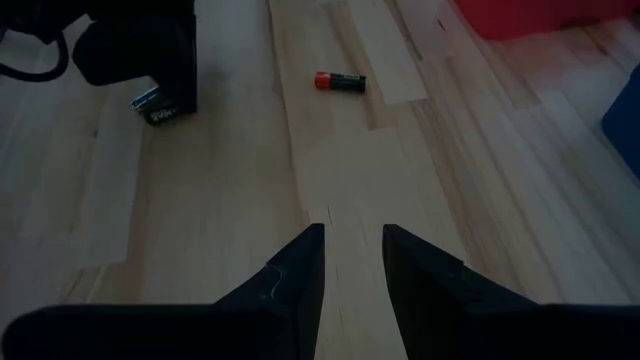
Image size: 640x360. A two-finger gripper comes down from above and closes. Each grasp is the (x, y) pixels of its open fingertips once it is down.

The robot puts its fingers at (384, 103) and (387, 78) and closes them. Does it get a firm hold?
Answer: No

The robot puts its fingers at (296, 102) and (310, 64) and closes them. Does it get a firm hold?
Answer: No

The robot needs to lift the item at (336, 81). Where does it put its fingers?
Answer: [[337, 104], [340, 68]]

